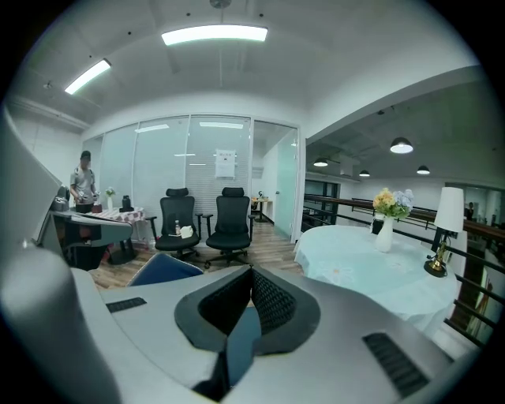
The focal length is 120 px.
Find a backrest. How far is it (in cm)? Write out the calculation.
Location: (232, 205)
Edge pixels: (218, 209), (248, 211)
Apparent size = √((248 − 218)² + (211 − 209)²) = 30 px
True size ≈ 45.0 cm
Depth = focal length × true size / apparent size = 120 × 45.0 / 30 = 180.0 cm
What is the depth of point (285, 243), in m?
2.353
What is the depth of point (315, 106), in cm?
177.6
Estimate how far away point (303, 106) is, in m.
2.026
